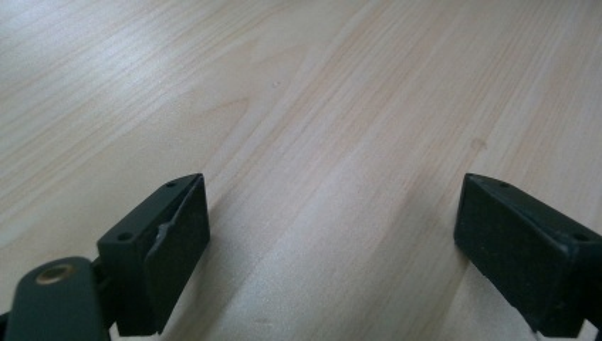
The point at 372,226 — depth (centimeters)?
10.8 centimeters.

The point at 354,250 — depth (centimeters)?
10.4 centimeters.

The point at 484,152 — depth (centimeters)?
12.1 centimeters.

The point at 571,115 — depth (centimeters)?
13.0 centimeters.

The point at 233,83 — depth (centimeters)?
13.8 centimeters.

The point at 548,50 — depth (centimeters)?
14.8 centimeters.

Range to the point at 203,291 (centimeters)?
9.8 centimeters.

